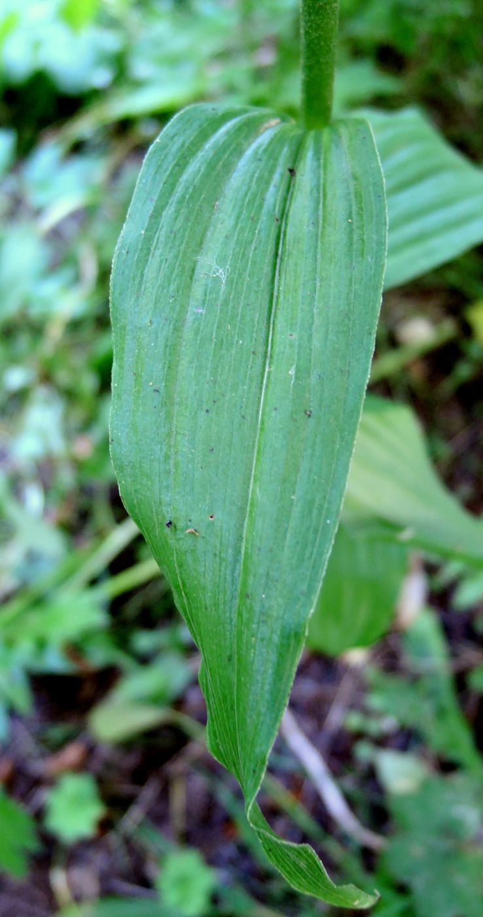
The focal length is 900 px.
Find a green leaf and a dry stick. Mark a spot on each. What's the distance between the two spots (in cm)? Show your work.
Green leaf: at (249, 396), depth ≈ 13.6 cm
Dry stick: at (326, 783), depth ≈ 26.4 cm
Gap in the image plane ≈ 10.7 cm
Depth gap = 26.4 − 13.6 = 12.8 cm
Straight-line distance = √(gap in the image plane² + depth gap²) = √(10.7² + 12.8²) = 16.7 cm
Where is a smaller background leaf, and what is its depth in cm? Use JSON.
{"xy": [73, 808], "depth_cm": 26.8}
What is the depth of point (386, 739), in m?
0.268
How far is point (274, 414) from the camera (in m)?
0.135
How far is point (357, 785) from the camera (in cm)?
26.3
